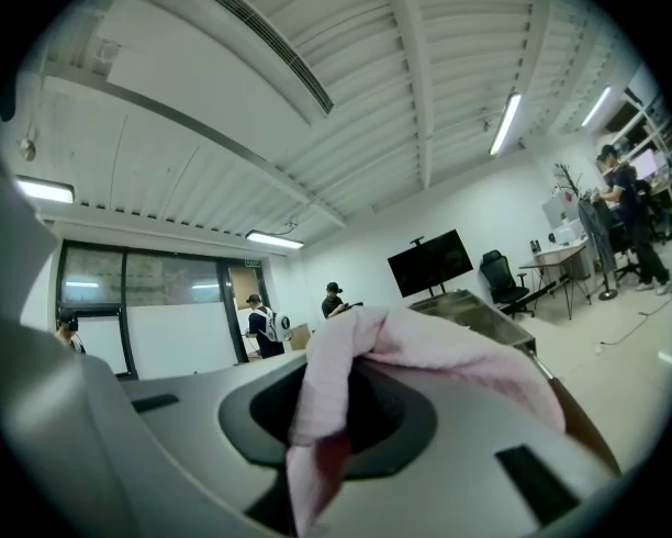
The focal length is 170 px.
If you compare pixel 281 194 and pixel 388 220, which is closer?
pixel 281 194

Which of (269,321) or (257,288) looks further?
(257,288)

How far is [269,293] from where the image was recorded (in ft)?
11.33

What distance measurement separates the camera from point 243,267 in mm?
3201

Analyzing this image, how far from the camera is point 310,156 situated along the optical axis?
68.42 inches

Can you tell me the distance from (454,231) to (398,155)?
1.45 metres

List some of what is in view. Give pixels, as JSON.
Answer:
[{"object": "pink garment", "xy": [422, 343]}]

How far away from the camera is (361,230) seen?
340.3 cm

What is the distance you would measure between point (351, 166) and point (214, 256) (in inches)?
114.50

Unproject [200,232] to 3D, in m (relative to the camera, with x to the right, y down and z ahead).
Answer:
(-2.194, -0.591, 2.193)

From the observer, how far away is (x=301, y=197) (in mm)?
2157

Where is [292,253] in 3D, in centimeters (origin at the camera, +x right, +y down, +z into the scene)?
(-108.0, -39.6, 402.6)

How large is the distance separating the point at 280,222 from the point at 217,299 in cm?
182.0

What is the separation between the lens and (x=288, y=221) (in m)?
2.87

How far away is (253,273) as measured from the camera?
10.954 feet

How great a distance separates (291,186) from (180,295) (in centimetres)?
245.0

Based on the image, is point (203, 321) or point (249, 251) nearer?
point (203, 321)

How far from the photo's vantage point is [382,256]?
320.8 centimetres
